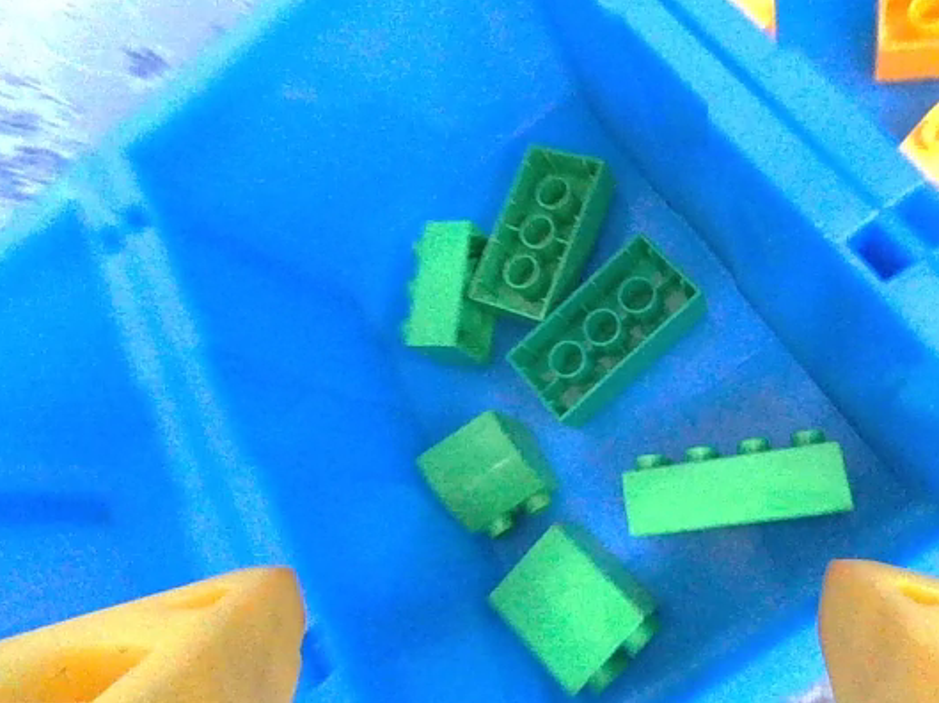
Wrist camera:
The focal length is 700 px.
Measured against the claw, the green plastic brick at (x=638, y=304) lies right.
